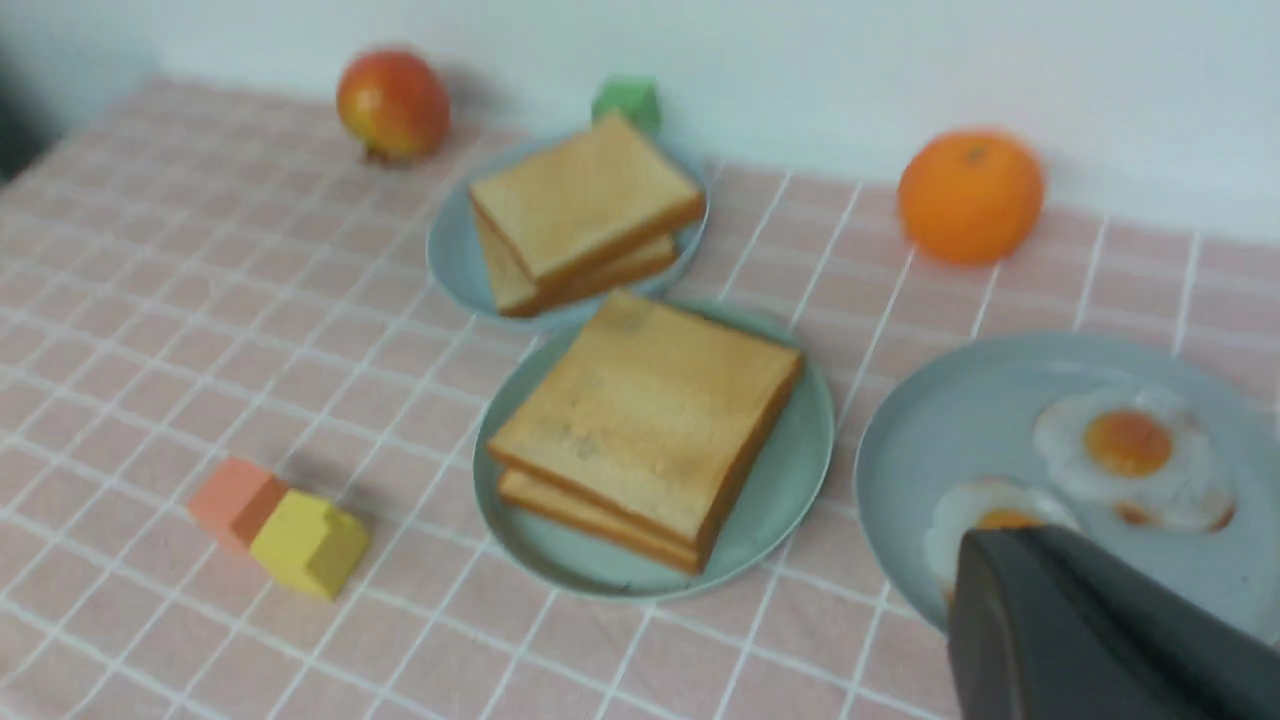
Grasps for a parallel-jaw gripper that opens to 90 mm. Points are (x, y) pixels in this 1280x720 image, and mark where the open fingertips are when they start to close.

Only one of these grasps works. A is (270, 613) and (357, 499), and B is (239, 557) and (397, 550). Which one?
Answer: A

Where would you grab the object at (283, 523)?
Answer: [[256, 627], [373, 487]]

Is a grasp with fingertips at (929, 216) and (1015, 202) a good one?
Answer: No

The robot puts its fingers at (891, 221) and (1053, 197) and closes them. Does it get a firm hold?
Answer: Yes

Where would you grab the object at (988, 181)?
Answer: [[886, 200], [1056, 205]]

